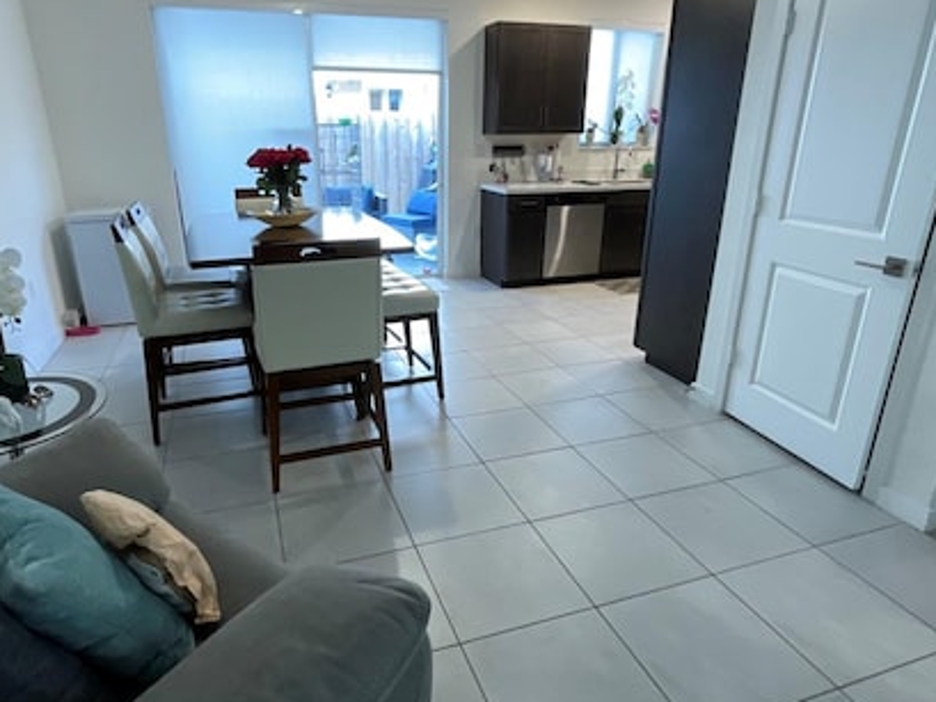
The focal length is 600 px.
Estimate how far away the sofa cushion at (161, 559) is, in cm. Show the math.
Endpoints: (83, 492), (221, 619)
Physical size ≈ 33.2 cm
Apparent size = √((221 - 83)² + (619 - 492)²) = 188 px
Distance from the camera = focal length × physical size / apparent size = 600 × 33.2 / 188 = 106.0 cm
